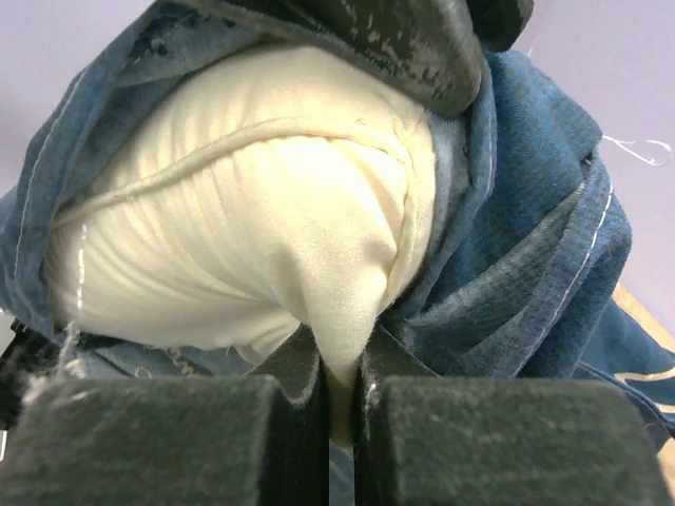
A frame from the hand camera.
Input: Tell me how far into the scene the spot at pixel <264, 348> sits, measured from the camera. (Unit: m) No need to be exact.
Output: 0.13 m
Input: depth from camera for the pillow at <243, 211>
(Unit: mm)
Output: 93 mm
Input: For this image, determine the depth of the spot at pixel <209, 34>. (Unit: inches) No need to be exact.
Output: 4 in
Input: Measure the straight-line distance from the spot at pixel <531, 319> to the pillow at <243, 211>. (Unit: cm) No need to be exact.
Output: 7 cm
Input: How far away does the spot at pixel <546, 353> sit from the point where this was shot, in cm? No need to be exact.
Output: 10 cm
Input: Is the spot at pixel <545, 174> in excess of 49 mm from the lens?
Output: yep
